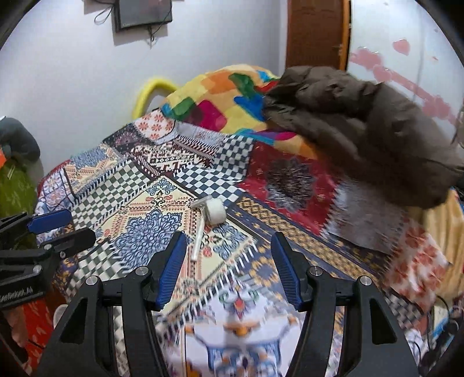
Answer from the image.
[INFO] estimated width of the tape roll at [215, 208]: 2.9 cm
